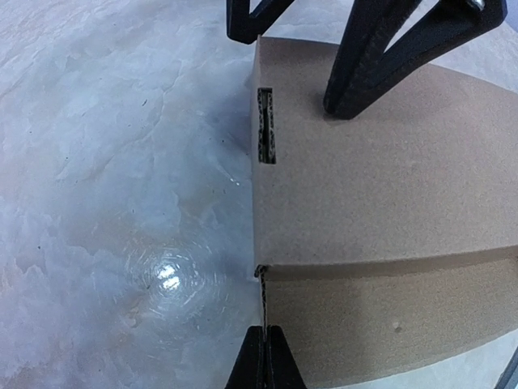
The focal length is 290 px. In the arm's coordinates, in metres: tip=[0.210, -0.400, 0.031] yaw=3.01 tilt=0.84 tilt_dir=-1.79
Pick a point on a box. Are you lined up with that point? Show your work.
Box: pixel (385, 208)
Going straight down, the gripper lands at: (258, 331)
Offset right in the picture ≈ 0.037 m
Offset up in the picture ≈ 0.039 m
Picture right, in the arm's axes = (cos(yaw), sin(yaw)) = (cos(3.01), sin(3.01)) = (-0.991, 0.131)
Picture up, in the arm's axes = (-sin(yaw), cos(yaw)) = (-0.131, -0.991)
Move = offset right * picture right + offset up * picture up = 0.037 * (-0.991, 0.131) + 0.039 * (-0.131, -0.991) = (-0.042, -0.034) m
Target = tip + move = (0.210, -0.400) + (-0.042, -0.034) = (0.168, -0.434) m
Length of the move = sqrt((-0.042)^2 + (-0.034)^2) = 0.054 m
Lined up (within 0.02 m)? 0.054 >= 0.02, so no
